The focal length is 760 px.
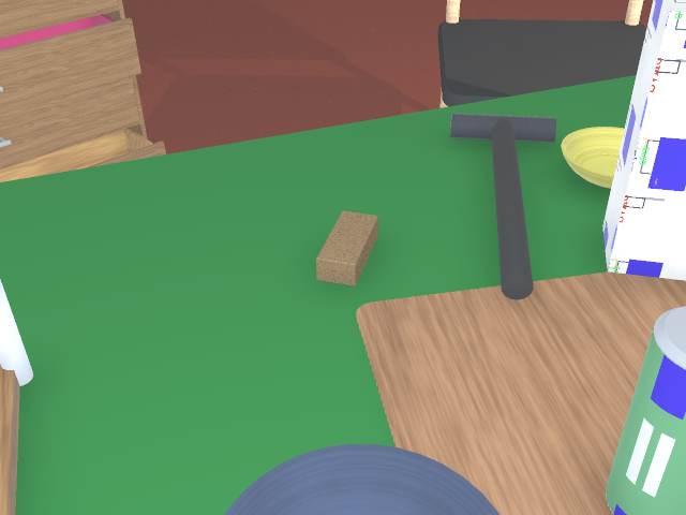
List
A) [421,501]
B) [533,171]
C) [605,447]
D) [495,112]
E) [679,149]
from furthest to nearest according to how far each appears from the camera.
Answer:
[495,112] > [533,171] > [679,149] > [605,447] > [421,501]

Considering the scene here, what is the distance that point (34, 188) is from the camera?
29.73 inches

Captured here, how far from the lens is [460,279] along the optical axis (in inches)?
24.59

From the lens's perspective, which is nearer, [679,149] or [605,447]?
[605,447]

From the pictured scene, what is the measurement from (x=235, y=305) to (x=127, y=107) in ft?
4.745

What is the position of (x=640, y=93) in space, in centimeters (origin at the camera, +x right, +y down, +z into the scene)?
(22.4, -12.3, 57.1)

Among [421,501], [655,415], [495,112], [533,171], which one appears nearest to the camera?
[655,415]

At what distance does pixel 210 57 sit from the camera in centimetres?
273.8

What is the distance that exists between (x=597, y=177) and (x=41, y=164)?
1.578 m

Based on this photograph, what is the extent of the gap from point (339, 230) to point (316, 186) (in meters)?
0.118

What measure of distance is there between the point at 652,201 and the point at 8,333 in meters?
0.477

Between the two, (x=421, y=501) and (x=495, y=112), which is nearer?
(x=421, y=501)

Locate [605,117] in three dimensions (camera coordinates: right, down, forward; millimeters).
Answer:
(300, -160, 867)

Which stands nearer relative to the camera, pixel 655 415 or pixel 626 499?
pixel 655 415

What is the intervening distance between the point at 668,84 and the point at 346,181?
0.322 metres

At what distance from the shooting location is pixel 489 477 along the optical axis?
18.17 inches

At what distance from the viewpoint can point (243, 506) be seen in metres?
0.394

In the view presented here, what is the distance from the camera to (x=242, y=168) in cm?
78.1

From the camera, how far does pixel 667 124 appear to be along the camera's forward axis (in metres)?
0.545

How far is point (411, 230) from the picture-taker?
685mm

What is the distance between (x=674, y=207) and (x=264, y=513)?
0.387 m

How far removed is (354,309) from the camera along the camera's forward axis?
1.953 feet

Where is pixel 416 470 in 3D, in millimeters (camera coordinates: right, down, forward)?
(40, 117, 416)
